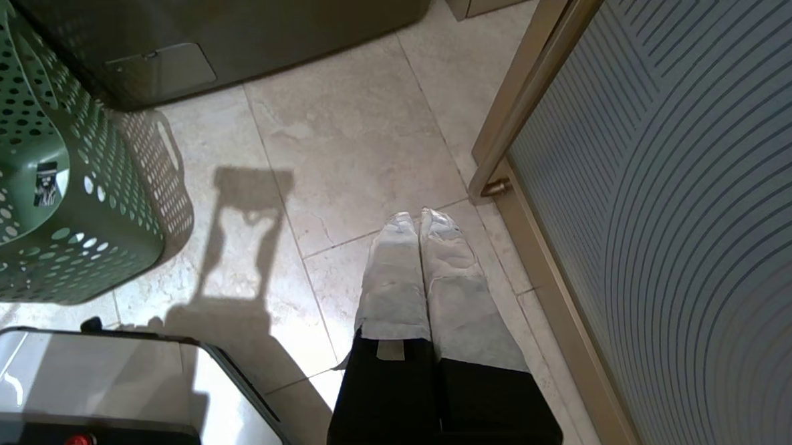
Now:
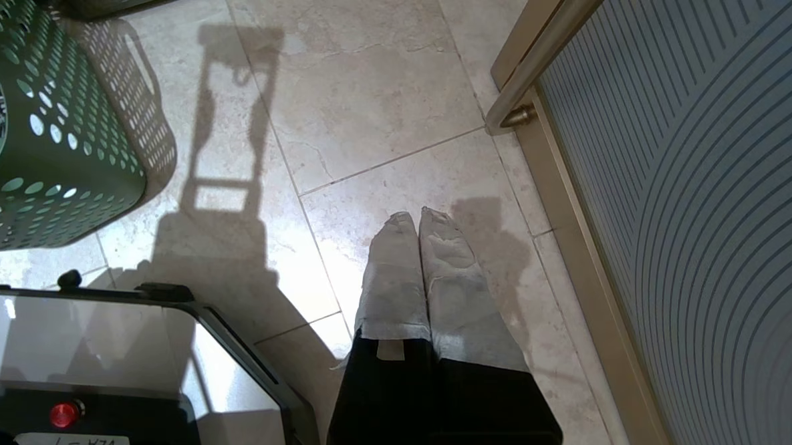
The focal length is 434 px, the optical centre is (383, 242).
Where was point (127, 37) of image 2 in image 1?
[160, 123]
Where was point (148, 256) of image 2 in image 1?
[159, 313]
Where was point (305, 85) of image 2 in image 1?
[311, 163]
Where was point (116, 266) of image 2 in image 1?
[128, 323]
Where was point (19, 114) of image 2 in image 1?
[77, 175]
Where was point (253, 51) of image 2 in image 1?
[267, 136]
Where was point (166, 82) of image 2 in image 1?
[189, 160]
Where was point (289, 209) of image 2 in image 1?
[292, 270]
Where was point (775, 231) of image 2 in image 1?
[702, 261]
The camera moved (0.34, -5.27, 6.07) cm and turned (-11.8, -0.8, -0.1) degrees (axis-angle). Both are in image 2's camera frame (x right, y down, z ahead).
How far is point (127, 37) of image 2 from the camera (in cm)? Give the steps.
Same point in image 1: (160, 123)
Lens distortion: small
Without the rotation = (160, 123) rotated by (11.8, 0.8, 0.1) degrees = (150, 21)
Disparity in x = 150 − 127 = 23 px
Pixels from centre = 150 − 383 = -233 px
Depth = (focal length × move right − pixels from centre × move ahead) / disparity = (434 × 0.34 − (-233) × 6.07) / 23 = (147.56 − (-1414.31)) / 23 = 1561.87 / 23 = 67.9 cm
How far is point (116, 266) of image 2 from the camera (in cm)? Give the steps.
Same point in image 1: (128, 323)
Lens distortion: small
Without the rotation = (128, 323) rotated by (11.8, 0.8, 0.1) degrees = (140, 232)
Disparity in y = 232 − 266 = -34 px
Pixels from centre = 232 − 242 = -10 px
Depth = (focal length × move down − pixels from centre × move ahead) / disparity = (434 × (-5.27) − (-10) × 6.07) / (-34) = (-2287.18 − (-60.7)) / (-34) = -2226.48 / (-34) = 65.5 cm
